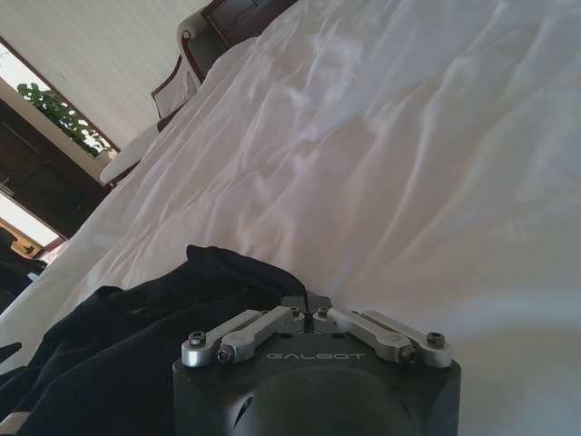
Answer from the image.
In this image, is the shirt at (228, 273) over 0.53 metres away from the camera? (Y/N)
N
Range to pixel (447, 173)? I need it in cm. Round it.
23 centimetres
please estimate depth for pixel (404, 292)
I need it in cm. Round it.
19 centimetres
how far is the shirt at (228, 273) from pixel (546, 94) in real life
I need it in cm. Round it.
24 centimetres
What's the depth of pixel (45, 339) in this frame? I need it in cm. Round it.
37 centimetres
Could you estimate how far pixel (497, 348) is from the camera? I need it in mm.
149 millimetres
